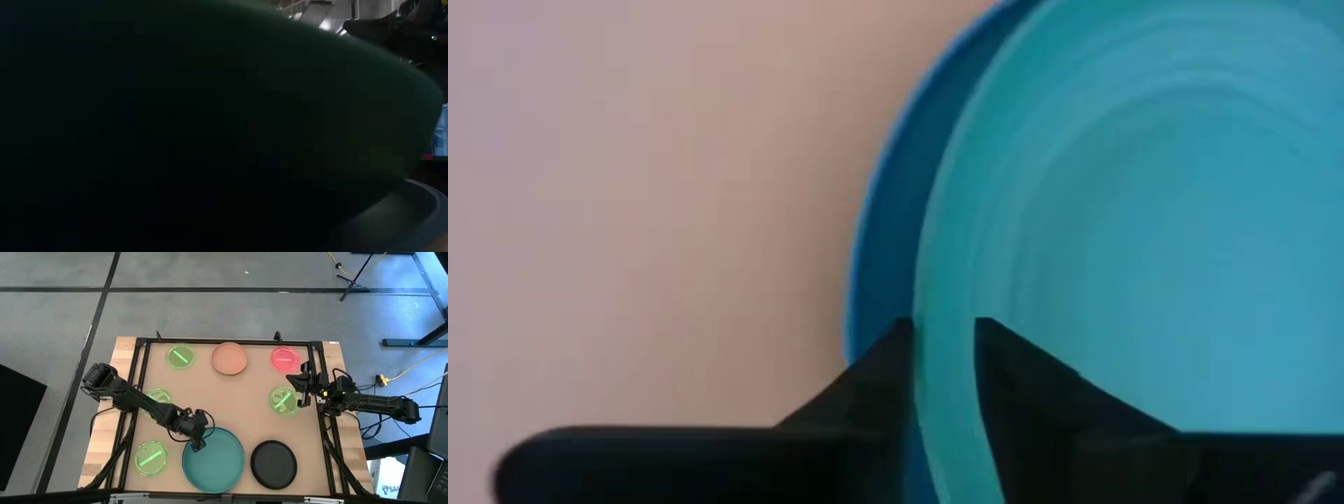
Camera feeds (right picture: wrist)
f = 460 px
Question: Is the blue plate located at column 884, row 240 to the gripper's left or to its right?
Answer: left

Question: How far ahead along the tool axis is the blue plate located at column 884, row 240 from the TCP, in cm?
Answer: 2.2 centimetres

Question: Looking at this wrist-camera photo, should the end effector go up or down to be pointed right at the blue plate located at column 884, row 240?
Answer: up

